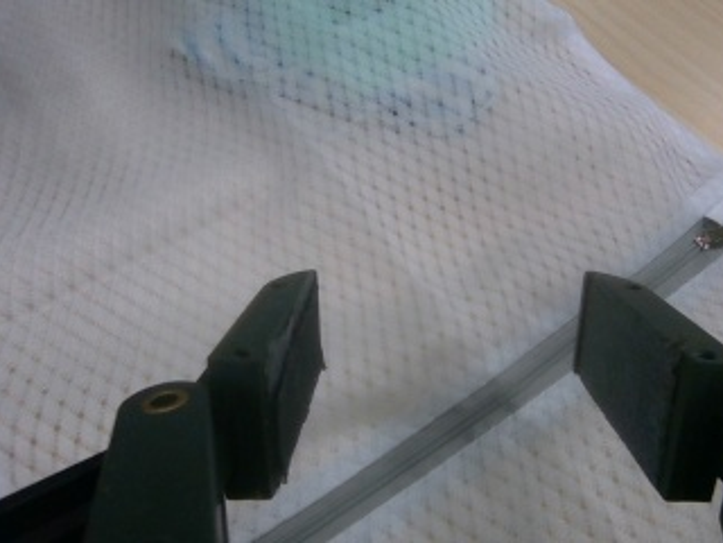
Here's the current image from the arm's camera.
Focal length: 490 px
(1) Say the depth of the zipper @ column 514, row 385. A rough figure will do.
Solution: 157 mm.
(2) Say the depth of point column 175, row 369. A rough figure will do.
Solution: 166 mm.
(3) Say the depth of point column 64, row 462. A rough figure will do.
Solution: 155 mm.
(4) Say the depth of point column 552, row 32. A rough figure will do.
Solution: 217 mm.
